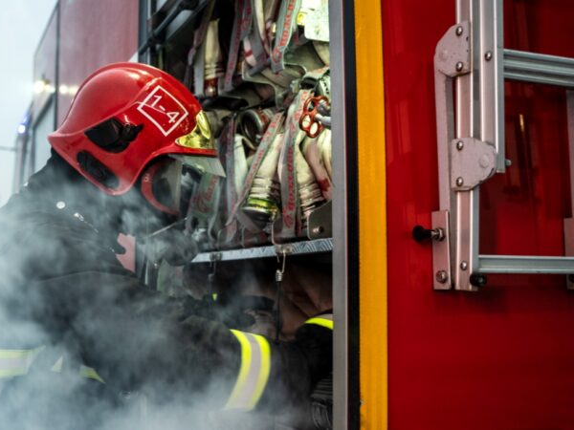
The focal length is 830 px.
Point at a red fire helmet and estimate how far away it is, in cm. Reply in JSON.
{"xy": [132, 126], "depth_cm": 171.1}
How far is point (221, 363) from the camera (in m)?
1.438
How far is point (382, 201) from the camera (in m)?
1.269
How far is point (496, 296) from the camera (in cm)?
130.0
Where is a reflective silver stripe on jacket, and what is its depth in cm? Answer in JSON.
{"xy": [251, 371], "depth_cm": 144.3}
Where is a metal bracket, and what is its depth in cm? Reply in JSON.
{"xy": [441, 251], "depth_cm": 125.8}
